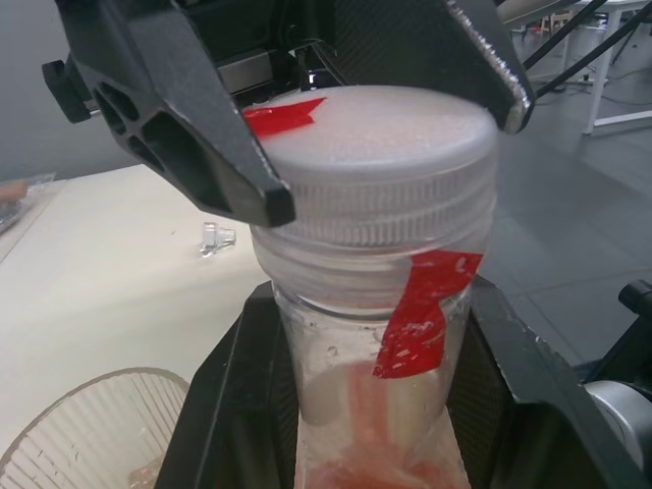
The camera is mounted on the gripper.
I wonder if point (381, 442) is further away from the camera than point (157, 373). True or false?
false
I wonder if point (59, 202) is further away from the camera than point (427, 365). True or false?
true
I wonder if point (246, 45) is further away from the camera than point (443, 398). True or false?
true
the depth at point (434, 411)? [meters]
around 0.068m
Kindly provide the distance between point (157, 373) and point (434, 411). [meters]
around 0.133m
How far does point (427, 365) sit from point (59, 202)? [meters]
around 0.617m
